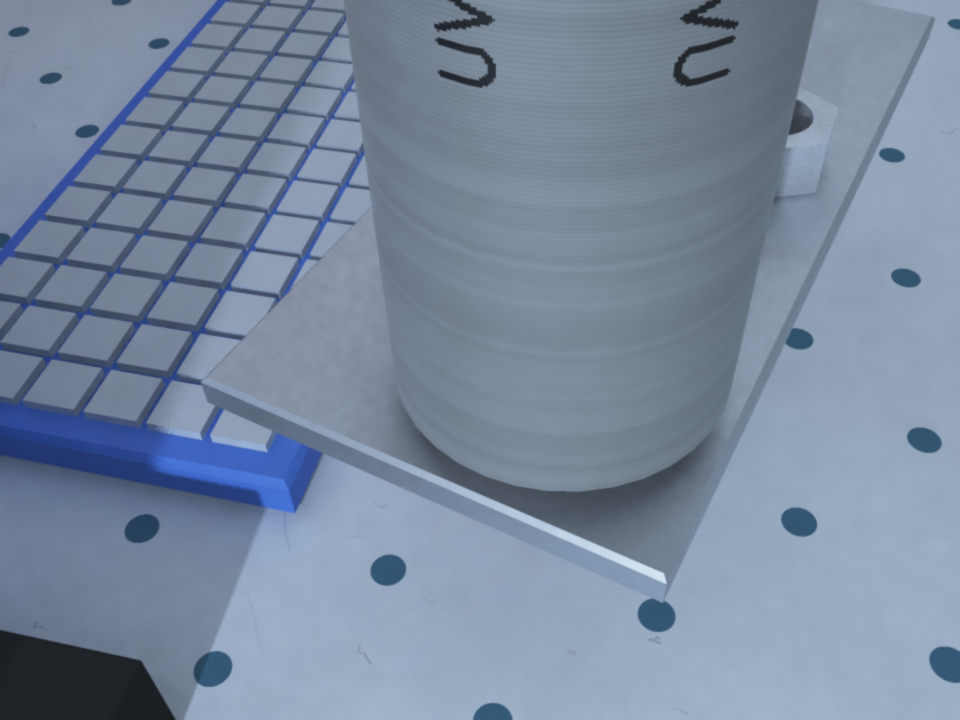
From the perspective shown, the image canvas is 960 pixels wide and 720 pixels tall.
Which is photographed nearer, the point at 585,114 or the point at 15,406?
the point at 585,114

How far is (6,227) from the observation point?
0.363 meters

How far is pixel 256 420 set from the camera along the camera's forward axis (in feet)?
0.643

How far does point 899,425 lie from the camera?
0.945ft

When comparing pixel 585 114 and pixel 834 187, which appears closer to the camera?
pixel 585 114

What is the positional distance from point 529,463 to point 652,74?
7.2cm

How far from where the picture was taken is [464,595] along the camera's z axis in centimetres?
25.5

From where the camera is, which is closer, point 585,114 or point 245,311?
point 585,114

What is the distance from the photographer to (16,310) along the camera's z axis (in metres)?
0.308

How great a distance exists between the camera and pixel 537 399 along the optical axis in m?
0.152

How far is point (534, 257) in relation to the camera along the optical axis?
0.431ft

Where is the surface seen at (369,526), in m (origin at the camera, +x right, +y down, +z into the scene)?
(-0.030, 0.044, 0.270)

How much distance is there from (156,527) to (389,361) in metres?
0.111

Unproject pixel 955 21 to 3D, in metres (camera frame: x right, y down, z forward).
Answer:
(0.207, -0.147, 0.441)

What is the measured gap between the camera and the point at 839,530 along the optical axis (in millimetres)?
265

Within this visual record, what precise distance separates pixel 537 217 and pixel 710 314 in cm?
3.5

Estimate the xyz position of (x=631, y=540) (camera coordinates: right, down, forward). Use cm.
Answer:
(2.5, 3.0, 16.8)

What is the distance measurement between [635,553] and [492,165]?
7.4 cm

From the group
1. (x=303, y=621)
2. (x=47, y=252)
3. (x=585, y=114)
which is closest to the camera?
(x=585, y=114)

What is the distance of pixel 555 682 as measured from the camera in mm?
239

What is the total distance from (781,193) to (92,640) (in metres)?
0.196

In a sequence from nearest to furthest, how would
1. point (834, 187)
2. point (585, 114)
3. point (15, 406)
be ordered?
point (585, 114)
point (834, 187)
point (15, 406)

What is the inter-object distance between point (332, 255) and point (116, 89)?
0.253 m
